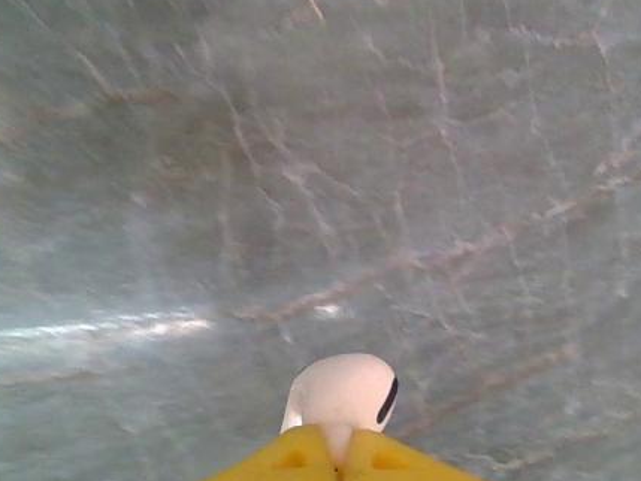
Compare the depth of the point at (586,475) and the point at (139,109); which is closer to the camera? The nearer one is the point at (139,109).
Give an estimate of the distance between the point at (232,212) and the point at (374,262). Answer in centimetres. About 4 cm apart.
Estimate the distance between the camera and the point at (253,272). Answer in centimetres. It's roughly 13 cm from the lens.
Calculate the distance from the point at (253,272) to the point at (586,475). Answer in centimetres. The distance is about 15 cm.
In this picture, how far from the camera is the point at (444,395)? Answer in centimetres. About 17 cm.
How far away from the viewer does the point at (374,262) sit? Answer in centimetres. The camera is 14 cm from the point at (374,262).
